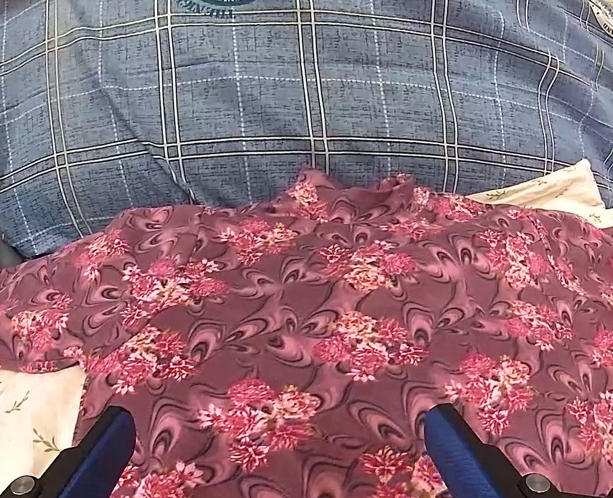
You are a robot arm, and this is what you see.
<question>Which is the more faraway one, the maroon flowered shirt located at (335, 350) or the blue checked quilt located at (276, 98)?</question>
<answer>The blue checked quilt sits farther back.</answer>
<question>Depth reading at point (435, 300)?</question>
<answer>282mm or so.</answer>
<question>Point (452, 65) closer than point (109, 329)? Return a boolean.</question>
<answer>False</answer>
<question>Distance of point (254, 160) from the lens?</question>
<answer>I'd estimate 394mm.</answer>
<question>Where along the depth axis is point (258, 38), counting from the camera?</question>
<answer>Estimated at 355mm.</answer>
<question>Give me the depth of point (159, 229).</question>
<answer>338mm, roughly.</answer>
